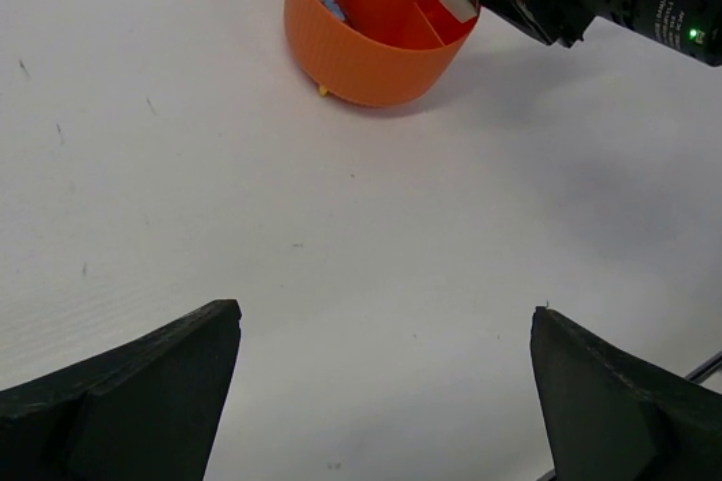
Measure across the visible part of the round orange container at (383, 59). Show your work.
Real size ≈ 12.7 cm
Opposite edges: (285, 15), (449, 15)
Size in the image = 449 - 285 = 164 px
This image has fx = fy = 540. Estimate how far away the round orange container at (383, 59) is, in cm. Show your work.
Depth = focal length * real size / size in the image = 540 * 12.7 / 164 = 41.8 cm
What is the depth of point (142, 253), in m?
0.366
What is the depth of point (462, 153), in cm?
48.5
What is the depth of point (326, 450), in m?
0.366
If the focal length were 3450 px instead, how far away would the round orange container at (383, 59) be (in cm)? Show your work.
Depth = focal length * real size / size in the image = 3450 * 12.7 / 164 = 267.2 cm
